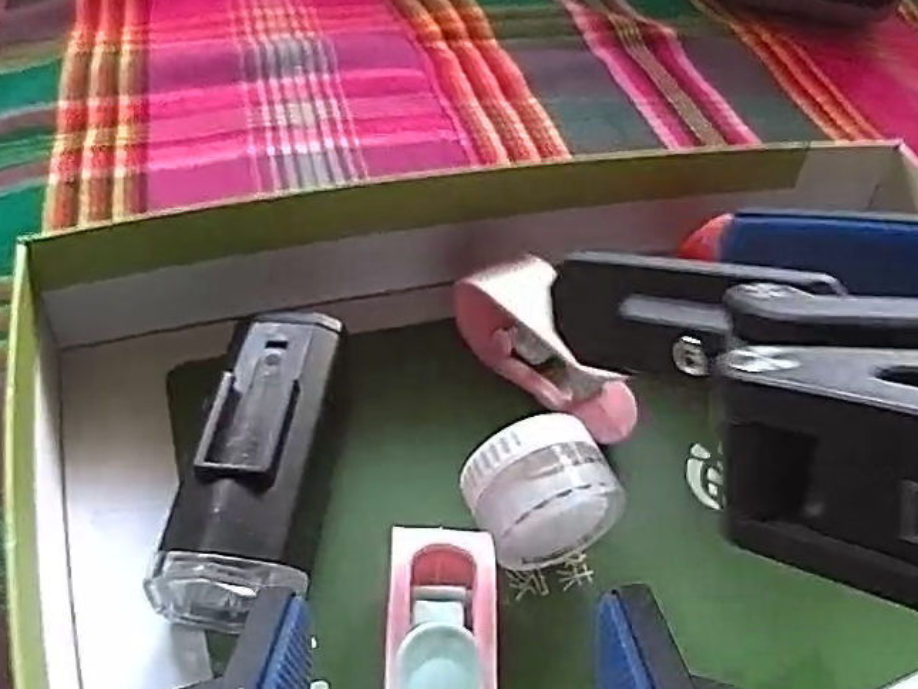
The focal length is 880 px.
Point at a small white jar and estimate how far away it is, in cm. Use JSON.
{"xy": [541, 471], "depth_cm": 15.7}
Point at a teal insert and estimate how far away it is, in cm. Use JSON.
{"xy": [441, 664], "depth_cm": 13.3}
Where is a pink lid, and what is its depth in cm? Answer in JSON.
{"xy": [520, 315], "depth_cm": 18.5}
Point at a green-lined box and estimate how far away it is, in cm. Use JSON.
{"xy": [32, 414], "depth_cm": 15.7}
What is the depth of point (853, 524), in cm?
6.9
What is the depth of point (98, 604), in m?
0.156
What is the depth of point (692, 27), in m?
0.342
